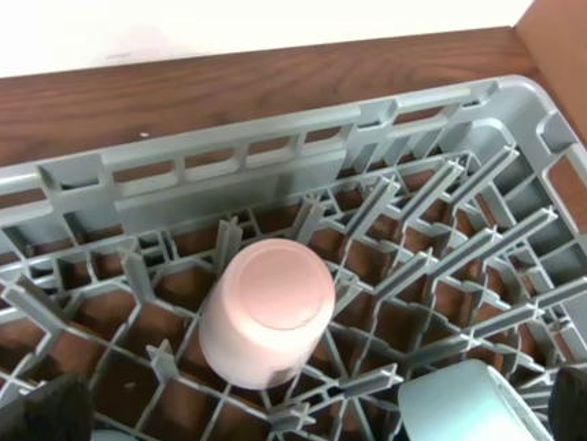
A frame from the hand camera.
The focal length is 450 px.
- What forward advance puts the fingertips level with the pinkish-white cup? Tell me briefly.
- Roughly 11.0 cm ahead of the tips.
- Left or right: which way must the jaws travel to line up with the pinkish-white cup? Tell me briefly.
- Hmm, left.
